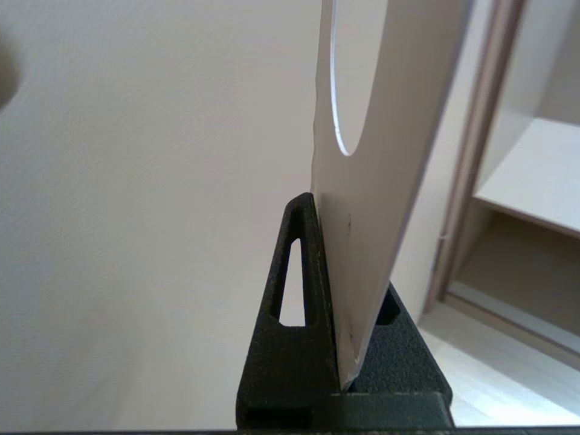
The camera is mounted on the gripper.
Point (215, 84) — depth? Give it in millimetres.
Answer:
approx. 270 mm
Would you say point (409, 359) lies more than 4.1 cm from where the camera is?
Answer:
yes
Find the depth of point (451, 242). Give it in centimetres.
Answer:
approx. 102.0 cm
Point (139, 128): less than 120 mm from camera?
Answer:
no
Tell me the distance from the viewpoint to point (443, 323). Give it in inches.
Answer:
approx. 45.7 in
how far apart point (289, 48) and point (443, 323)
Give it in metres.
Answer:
approx. 1.059 m
